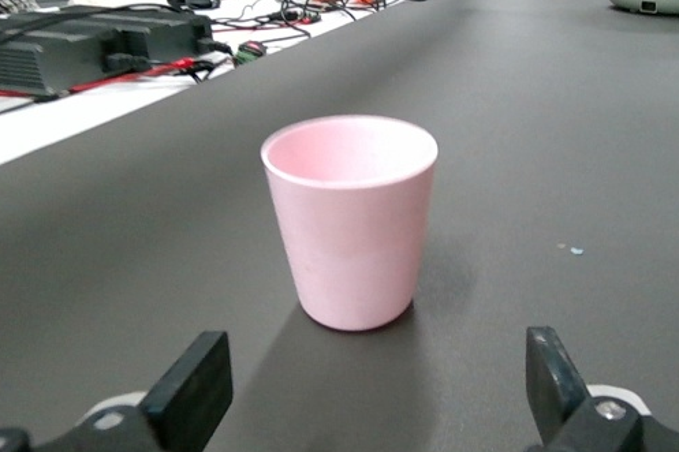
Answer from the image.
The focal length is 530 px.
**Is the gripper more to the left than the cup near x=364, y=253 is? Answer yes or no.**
no

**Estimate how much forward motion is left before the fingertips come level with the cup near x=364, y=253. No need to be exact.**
6 centimetres

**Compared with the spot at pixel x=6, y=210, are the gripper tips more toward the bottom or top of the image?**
bottom

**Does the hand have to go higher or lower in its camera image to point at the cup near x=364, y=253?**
up

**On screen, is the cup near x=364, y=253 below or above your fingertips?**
above

